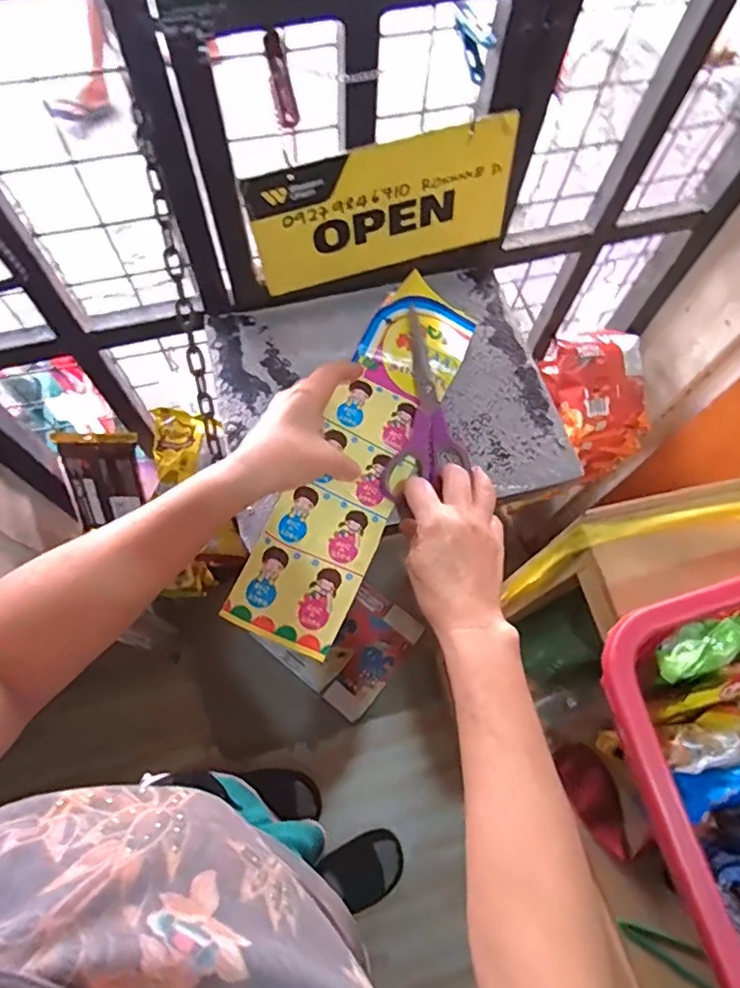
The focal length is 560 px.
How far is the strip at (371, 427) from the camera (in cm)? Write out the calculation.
Endpoints: (443, 298), (267, 637)
Physical span ≈ 32.8 cm
Span in pixels = sqrt((443 - 267)^2 + (637 - 298)^2) = 382 px
Distance = focal length * physical span / span in pixels = 560 * 32.8 / 382 = 48.1 cm
